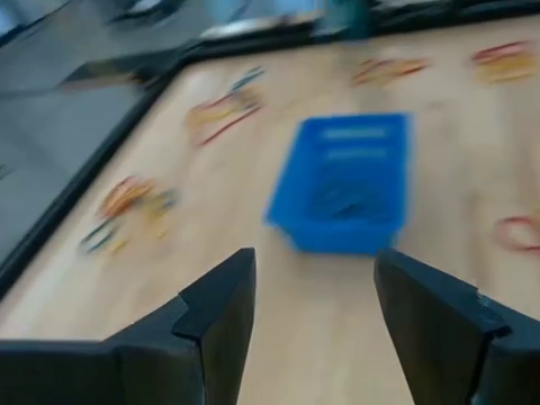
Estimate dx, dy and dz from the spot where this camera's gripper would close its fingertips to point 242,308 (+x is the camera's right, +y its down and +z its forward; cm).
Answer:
(-2.0, 0.5, -2.3)

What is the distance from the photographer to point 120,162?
0.560 meters

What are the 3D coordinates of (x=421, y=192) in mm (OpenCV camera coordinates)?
(152, -10, 362)

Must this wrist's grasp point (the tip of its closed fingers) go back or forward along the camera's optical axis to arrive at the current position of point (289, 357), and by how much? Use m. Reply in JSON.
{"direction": "forward", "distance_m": 0.176}

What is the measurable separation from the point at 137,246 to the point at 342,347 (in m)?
0.258

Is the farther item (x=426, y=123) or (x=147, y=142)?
(x=147, y=142)

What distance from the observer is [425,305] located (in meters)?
0.075

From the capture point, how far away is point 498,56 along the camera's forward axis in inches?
19.00

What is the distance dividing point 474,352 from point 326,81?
1.790 ft

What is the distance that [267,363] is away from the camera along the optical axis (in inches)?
11.28

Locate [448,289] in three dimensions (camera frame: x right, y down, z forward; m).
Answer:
(0.037, 0.018, 0.075)

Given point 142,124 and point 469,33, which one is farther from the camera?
point 142,124

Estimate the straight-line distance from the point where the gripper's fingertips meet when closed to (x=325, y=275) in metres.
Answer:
0.226

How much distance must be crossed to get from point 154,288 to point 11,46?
5847mm

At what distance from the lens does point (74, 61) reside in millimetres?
3805

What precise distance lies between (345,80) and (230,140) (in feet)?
0.649

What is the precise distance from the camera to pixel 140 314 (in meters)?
0.354

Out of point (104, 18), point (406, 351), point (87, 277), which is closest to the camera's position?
point (406, 351)

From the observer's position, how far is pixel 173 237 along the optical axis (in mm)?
414

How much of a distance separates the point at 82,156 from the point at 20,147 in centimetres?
75.7

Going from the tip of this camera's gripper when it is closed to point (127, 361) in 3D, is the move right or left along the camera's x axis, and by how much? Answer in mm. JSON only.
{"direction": "left", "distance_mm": 28}

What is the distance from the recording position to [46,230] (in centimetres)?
47.8

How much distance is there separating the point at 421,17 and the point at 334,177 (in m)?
0.364

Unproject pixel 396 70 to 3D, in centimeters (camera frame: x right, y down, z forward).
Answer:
(18.6, -19.4, 52.9)

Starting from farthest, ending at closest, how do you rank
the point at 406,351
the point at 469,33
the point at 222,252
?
the point at 469,33
the point at 222,252
the point at 406,351

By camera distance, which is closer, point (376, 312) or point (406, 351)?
point (406, 351)

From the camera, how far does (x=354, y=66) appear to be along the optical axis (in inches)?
22.30
